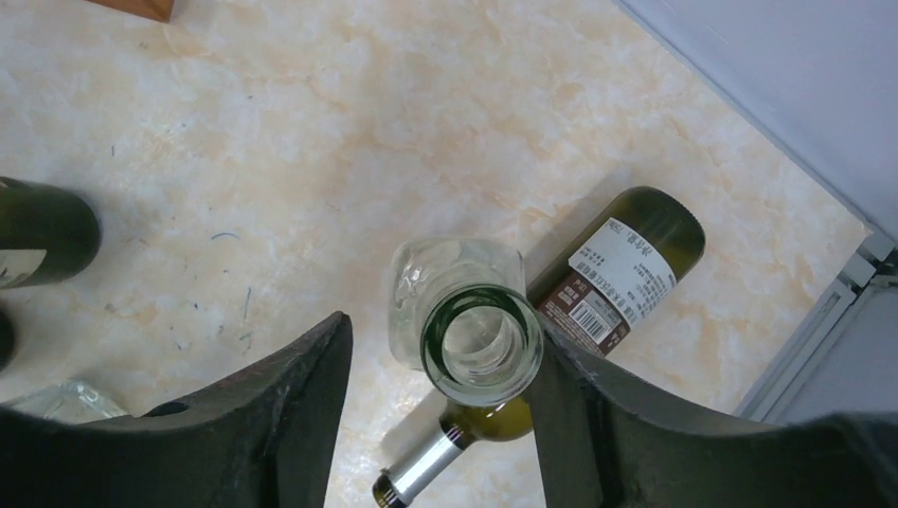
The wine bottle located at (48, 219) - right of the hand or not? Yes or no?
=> No
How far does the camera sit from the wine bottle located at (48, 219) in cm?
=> 29.8 cm
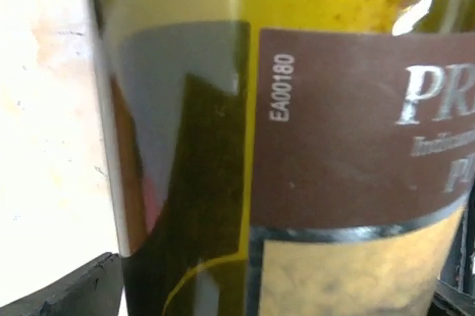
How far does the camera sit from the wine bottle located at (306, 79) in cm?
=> 5.2 cm
